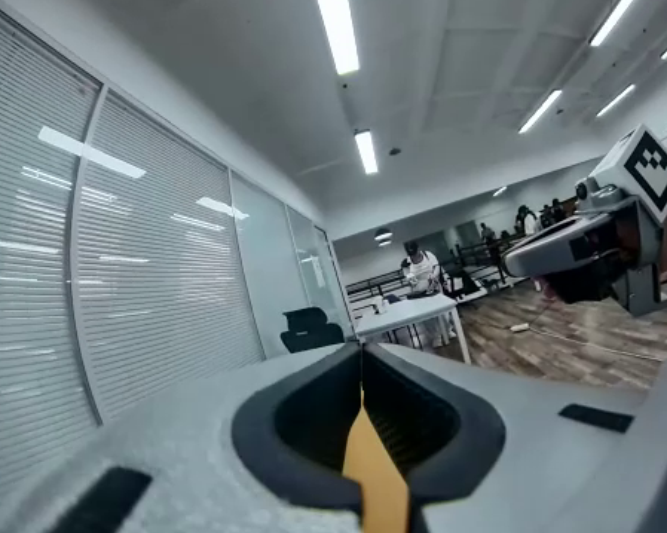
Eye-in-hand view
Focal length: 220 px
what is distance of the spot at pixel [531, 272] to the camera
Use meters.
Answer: 0.160 m.
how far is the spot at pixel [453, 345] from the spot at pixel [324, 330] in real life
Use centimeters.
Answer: 202.1 cm.
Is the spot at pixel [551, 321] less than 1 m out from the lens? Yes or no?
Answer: No.
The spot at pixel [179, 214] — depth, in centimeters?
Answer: 113.3 cm.
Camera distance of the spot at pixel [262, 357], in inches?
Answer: 61.6 in.
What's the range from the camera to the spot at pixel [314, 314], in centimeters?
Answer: 161.9 cm.
